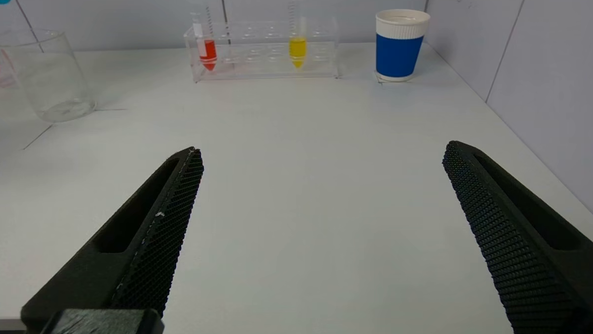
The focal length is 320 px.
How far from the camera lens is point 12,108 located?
0.478 m

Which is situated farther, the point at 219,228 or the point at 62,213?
the point at 62,213

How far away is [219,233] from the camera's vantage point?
0.908 ft

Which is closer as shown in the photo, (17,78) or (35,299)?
(35,299)

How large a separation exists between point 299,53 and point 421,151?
260mm

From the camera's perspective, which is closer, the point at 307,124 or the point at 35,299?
the point at 35,299

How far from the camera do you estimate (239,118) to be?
429 millimetres

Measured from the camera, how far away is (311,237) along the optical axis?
26.9 cm

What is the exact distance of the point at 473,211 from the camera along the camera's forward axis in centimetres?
10.1

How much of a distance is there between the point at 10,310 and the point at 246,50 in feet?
1.755

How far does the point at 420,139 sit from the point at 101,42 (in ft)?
2.193

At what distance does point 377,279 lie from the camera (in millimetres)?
235

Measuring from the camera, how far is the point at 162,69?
57.5 cm

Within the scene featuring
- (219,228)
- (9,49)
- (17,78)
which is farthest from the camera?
(17,78)

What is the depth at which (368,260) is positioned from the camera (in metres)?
0.249

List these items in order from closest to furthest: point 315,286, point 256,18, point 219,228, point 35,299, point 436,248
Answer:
point 35,299
point 315,286
point 436,248
point 219,228
point 256,18

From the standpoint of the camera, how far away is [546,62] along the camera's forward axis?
1.079ft

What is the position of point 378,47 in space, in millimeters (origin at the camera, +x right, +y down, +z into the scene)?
(125, -181, 489)

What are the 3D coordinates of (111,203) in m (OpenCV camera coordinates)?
(-0.178, 0.035, 0.310)

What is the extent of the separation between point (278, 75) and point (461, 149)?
1.504 feet

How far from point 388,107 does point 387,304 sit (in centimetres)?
28.9

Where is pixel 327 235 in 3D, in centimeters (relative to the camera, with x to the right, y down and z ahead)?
(2.6, 5.7, 27.0)

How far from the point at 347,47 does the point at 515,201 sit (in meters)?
0.601
